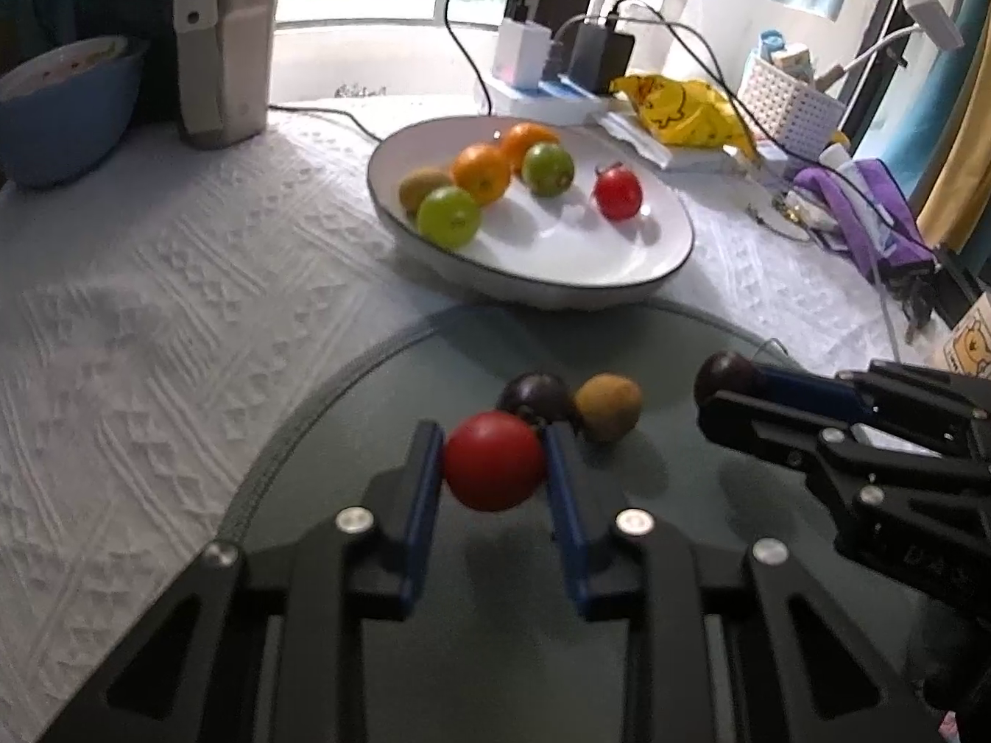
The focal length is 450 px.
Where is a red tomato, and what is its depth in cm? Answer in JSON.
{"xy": [495, 462], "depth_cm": 10.8}
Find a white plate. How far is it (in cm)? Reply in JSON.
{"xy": [544, 252], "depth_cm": 22.5}
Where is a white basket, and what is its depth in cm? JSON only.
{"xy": [797, 116], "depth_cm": 35.4}
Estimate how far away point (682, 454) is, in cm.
16.4
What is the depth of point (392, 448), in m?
0.147
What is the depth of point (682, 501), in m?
0.149
